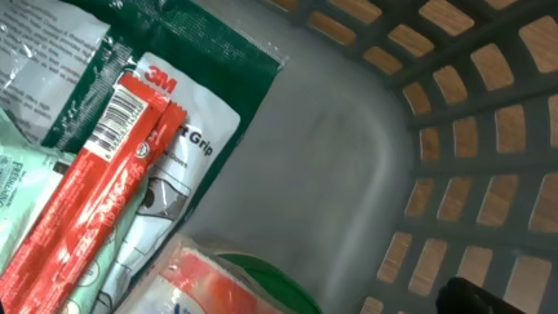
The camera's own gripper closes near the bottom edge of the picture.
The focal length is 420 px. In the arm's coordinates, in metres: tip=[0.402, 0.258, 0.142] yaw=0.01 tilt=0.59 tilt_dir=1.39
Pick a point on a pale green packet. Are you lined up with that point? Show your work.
Pale green packet: at (8, 175)
Spot straight below the gripper: (210, 294)
Gap right in the image ≈ -0.076 m
Gap up in the image ≈ 0.034 m
Image right, in the arm's axes = (cos(yaw), sin(yaw)) = (cos(0.01), sin(0.01)) = (1.000, 0.010)
Image up, in the arm's axes = (-sin(yaw), cos(yaw)) = (-0.010, 1.000)
Move = gap right × image right + gap up × image up = -0.076 × (1.000, 0.010) + 0.034 × (-0.010, 1.000) = (-0.076, 0.033) m
Target = tip + move = (0.402, 0.258) + (-0.076, 0.033) = (0.326, 0.291) m
Distance to move = √((-0.076)² + 0.033²) = 0.083 m
Lined up (within 0.02 m)? 0.083 ≥ 0.02, so no
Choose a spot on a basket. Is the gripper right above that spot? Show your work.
Basket: at (430, 162)
Spot straight below the gripper: (210, 294)
Gap right in the image ≈ 0.120 m
Gap up in the image ≈ 0.046 m
Image right, in the arm's axes = (cos(yaw), sin(yaw)) = (cos(0.01), sin(0.01)) = (1.000, 0.010)
Image up, in the arm's axes = (-sin(yaw), cos(yaw)) = (-0.010, 1.000)
Move = gap right × image right + gap up × image up = 0.120 × (1.000, 0.010) + 0.046 × (-0.010, 1.000) = (0.120, 0.047) m
Target = tip + move = (0.402, 0.258) + (0.120, 0.047) = (0.522, 0.305) m
Distance to move = √(0.120² + 0.047²) = 0.129 m
Lined up (within 0.02 m)? 0.129 ≥ 0.02, so no
